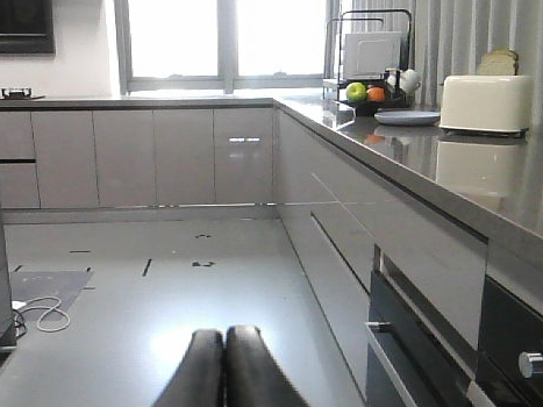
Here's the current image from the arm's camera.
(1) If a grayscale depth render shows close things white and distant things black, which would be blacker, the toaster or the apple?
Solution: the apple
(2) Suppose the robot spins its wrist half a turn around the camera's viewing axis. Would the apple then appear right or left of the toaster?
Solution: right
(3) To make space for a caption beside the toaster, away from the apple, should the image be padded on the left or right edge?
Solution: right
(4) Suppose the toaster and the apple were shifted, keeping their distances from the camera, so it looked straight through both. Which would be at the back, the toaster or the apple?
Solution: the apple
